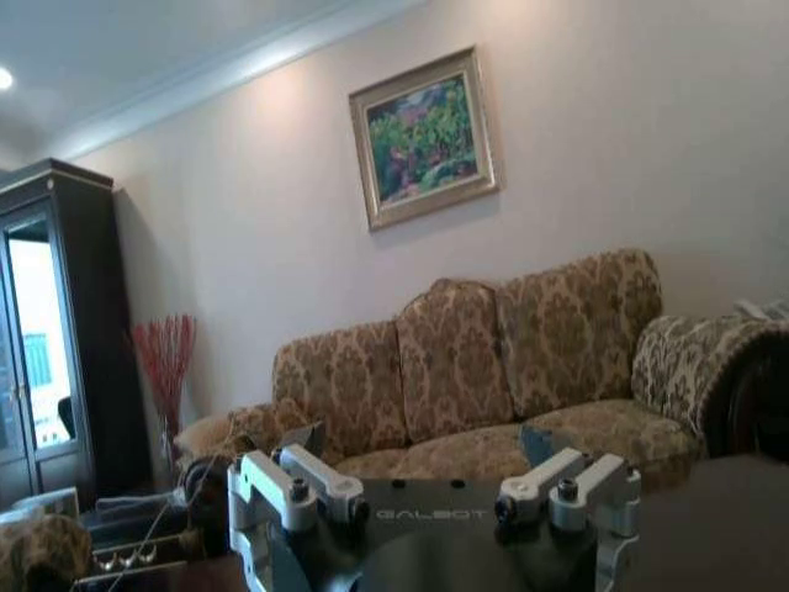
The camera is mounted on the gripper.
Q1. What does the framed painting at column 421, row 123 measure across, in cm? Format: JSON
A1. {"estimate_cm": 77}

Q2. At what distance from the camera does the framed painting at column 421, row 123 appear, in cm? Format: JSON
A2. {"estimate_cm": 236}

